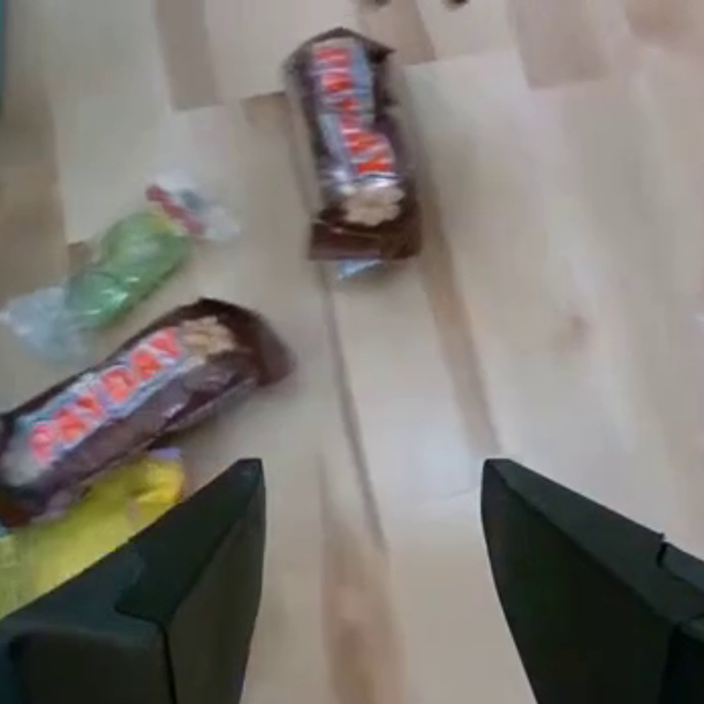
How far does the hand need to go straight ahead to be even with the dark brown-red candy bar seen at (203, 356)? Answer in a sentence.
Looking down the gripper's axis, the fingertips are behind the dark brown-red candy bar seen at (203, 356) by 3.6 inches.

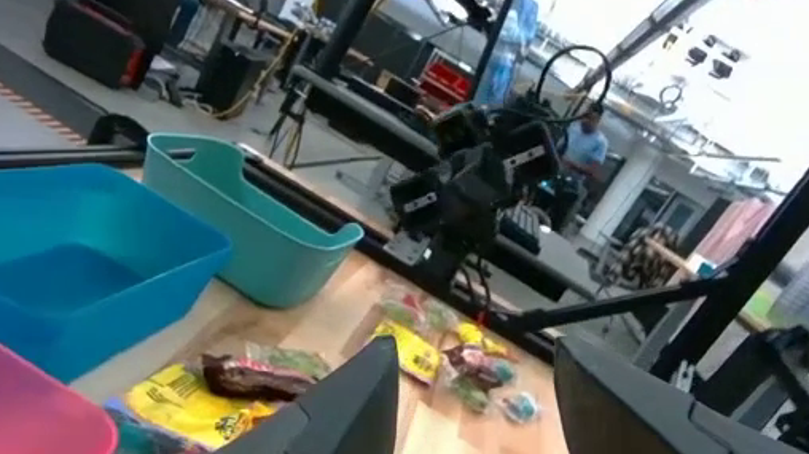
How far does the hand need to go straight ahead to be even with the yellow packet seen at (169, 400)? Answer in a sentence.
Looking down the gripper's axis, the fingertips are behind the yellow packet seen at (169, 400) by 6.4 inches.

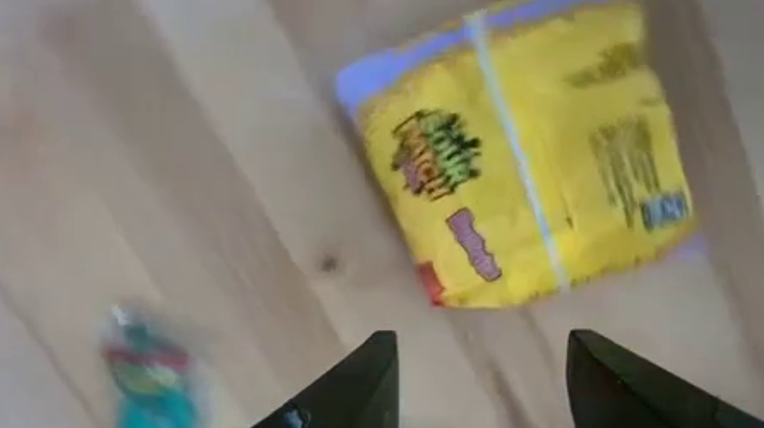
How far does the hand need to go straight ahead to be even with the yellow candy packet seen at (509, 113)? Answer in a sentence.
Looking down the gripper's axis, the fingertips are behind the yellow candy packet seen at (509, 113) by 2.2 inches.

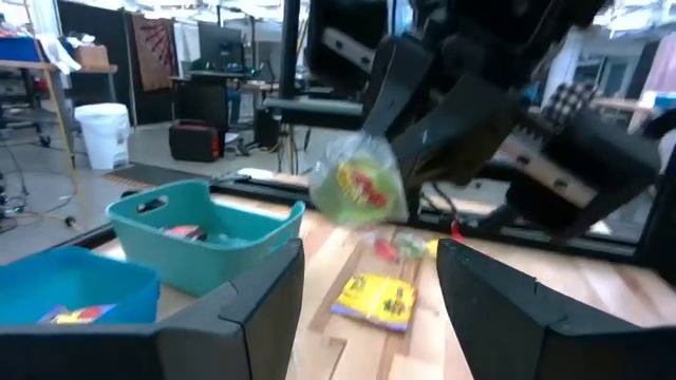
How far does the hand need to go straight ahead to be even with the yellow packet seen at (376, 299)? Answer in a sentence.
Looking down the gripper's axis, the fingertips are behind the yellow packet seen at (376, 299) by 8.3 inches.

